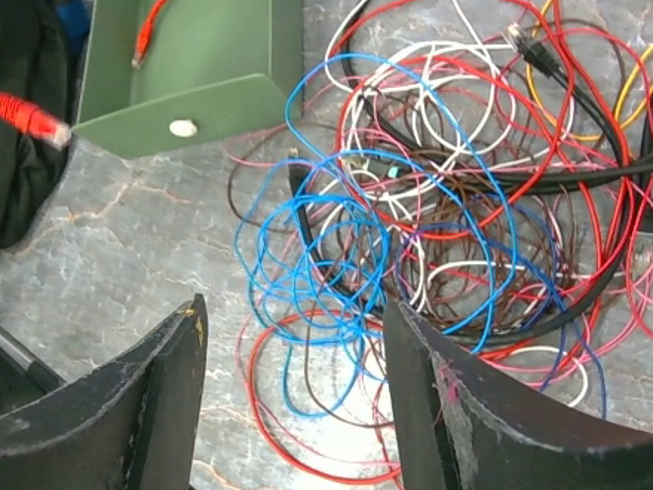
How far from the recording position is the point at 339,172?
0.412 metres

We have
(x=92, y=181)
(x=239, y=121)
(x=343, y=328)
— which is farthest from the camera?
(x=92, y=181)

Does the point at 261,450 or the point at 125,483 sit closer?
the point at 125,483

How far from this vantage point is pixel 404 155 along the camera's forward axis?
1.315 ft

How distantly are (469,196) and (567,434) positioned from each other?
31.9cm

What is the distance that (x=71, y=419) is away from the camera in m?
0.077

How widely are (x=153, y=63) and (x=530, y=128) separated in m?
0.350

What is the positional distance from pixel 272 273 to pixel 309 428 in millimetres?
113

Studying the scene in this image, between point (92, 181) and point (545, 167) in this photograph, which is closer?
point (545, 167)

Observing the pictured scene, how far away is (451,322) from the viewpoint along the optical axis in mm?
367

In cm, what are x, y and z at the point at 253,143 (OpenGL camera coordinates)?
(-6.0, 8.3, -47.1)

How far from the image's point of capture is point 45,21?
53.7 cm

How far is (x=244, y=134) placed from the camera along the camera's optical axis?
1.568 ft

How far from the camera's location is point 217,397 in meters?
0.424

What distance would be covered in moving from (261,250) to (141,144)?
0.151m

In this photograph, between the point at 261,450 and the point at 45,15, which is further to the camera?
the point at 45,15

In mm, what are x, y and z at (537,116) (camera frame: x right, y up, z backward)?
(130, 79, -359)

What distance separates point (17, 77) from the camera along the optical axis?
1.681 feet

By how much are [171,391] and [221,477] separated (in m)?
0.334

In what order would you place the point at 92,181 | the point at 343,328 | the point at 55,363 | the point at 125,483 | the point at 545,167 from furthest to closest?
the point at 92,181
the point at 55,363
the point at 343,328
the point at 545,167
the point at 125,483

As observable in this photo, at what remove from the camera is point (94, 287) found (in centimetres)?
49.9

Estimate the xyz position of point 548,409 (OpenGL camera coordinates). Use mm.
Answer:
(31, -23, -83)

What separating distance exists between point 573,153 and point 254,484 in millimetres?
303
